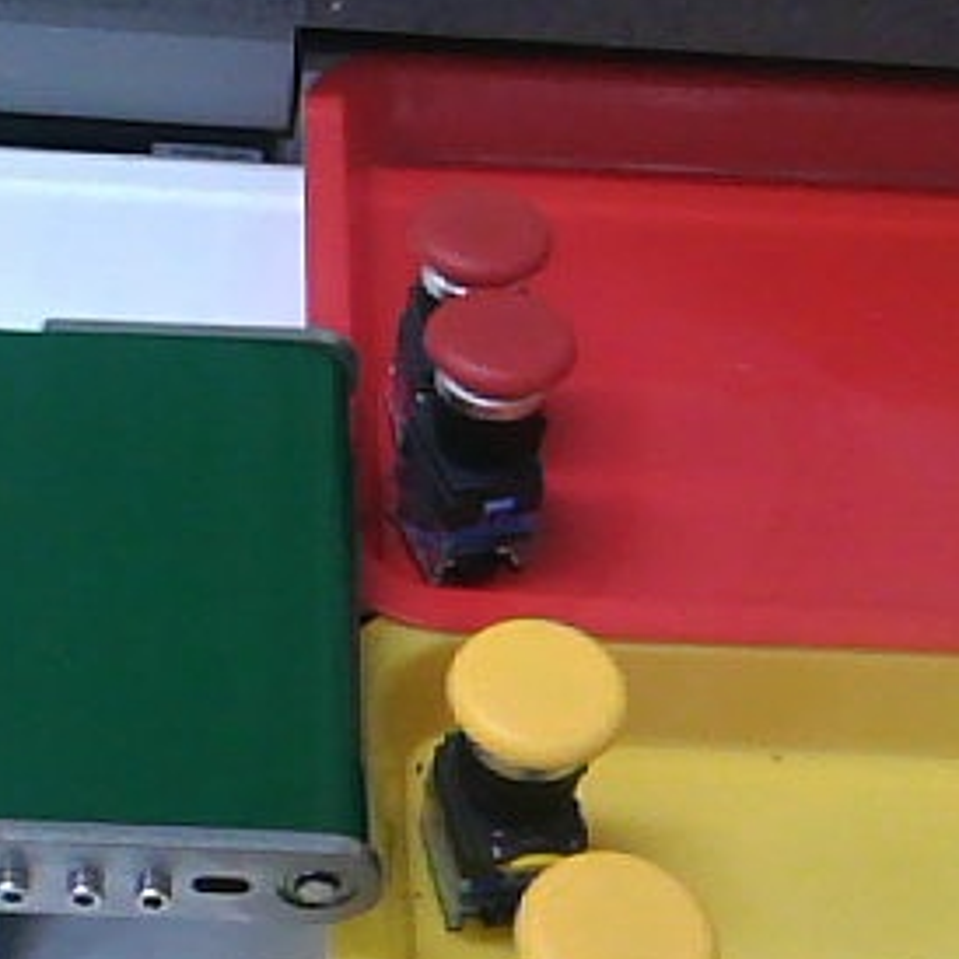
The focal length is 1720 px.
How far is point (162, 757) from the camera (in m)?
0.35
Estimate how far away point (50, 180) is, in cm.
58.4
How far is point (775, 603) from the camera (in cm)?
43.1
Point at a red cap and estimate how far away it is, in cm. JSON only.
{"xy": [484, 236], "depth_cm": 44.8}
